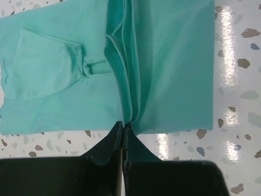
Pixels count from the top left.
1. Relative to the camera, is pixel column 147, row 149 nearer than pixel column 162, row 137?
yes
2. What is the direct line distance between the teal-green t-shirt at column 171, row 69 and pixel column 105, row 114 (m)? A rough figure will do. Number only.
0.13
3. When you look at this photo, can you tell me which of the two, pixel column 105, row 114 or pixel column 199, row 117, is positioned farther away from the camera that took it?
pixel column 105, row 114
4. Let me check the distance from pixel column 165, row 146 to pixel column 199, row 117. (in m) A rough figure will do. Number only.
0.07
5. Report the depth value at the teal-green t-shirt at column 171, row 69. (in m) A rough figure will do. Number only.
0.23
